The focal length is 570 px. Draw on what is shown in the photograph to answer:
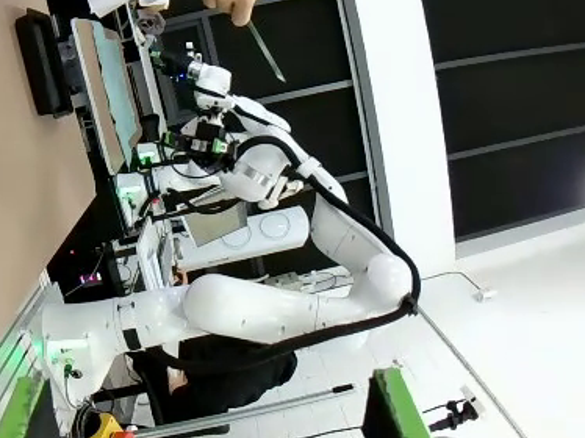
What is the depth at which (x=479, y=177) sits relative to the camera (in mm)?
5581

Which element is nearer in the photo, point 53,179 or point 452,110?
point 53,179

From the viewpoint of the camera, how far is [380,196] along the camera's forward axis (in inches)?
211.42

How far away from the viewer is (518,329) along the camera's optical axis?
437.3 centimetres

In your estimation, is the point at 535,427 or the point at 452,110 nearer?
the point at 535,427

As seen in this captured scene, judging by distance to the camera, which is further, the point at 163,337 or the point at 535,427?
the point at 535,427

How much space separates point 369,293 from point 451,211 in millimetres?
4536

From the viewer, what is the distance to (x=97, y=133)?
6.418 feet

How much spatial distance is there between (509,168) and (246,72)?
2850mm

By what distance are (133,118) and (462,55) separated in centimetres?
351.3

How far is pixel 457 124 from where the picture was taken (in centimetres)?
536.0

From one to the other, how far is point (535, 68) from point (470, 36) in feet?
2.752

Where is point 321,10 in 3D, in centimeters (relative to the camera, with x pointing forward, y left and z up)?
(488.7, -29.5, 187.4)

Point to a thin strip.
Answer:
(263, 47)

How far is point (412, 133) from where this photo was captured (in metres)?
5.064

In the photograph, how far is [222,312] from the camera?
0.993 meters

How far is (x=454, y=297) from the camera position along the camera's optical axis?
505.2cm

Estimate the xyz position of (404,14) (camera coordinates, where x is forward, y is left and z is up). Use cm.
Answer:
(473.0, -101.8, 178.1)
